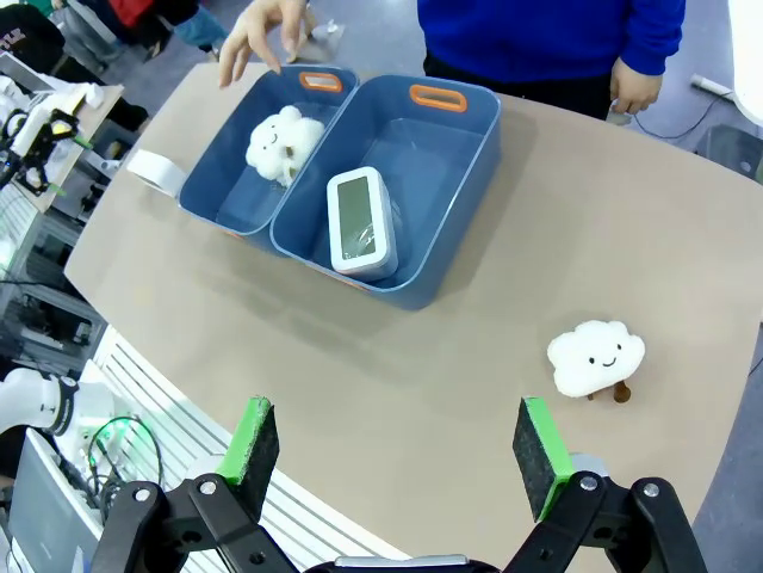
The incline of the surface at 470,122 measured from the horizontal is 84 deg.
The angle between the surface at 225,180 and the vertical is 5 deg.
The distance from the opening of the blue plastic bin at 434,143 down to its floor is 8.6cm.
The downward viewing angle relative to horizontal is 62 deg.
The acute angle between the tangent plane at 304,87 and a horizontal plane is 79 deg.
